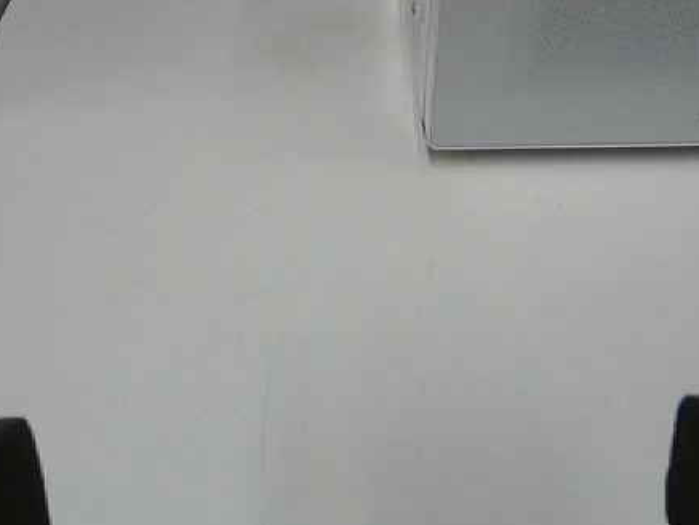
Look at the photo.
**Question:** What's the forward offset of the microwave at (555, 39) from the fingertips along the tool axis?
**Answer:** 0.386 m.

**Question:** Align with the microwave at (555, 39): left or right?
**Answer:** Right, no doubt.

